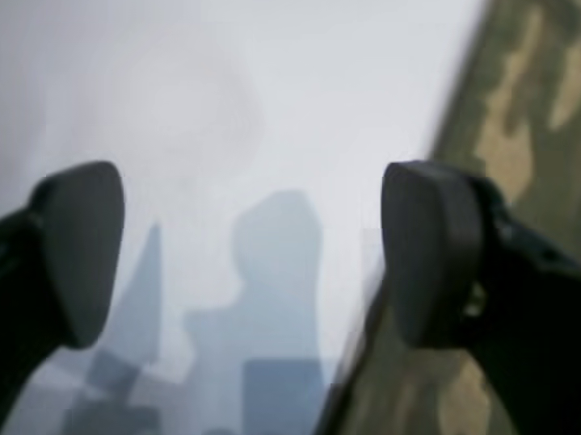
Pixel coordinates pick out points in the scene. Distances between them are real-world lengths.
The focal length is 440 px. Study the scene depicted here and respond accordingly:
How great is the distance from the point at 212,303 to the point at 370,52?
10.8 cm

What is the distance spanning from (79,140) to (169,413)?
0.320 ft

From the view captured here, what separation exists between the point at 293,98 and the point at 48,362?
12.3 cm

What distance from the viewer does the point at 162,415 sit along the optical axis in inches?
5.55

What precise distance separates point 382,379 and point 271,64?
0.117 meters

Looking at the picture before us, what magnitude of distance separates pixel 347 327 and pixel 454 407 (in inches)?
1.75

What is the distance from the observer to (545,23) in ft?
0.573

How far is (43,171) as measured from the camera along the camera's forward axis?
0.476ft

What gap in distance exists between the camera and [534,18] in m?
0.174

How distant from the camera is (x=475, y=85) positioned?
0.550 ft

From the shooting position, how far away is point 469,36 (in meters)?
0.170

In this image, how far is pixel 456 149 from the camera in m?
0.163

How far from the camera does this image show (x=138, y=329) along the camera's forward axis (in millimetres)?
143

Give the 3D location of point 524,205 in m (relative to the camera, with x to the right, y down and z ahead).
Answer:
(0.084, -0.004, 0.164)

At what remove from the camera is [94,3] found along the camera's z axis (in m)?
0.153

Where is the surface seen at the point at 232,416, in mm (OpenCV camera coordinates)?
(-19, 65, 143)

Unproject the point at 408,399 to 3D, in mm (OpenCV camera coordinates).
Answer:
(39, 61, 149)

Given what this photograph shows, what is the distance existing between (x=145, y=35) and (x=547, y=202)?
6.22 inches
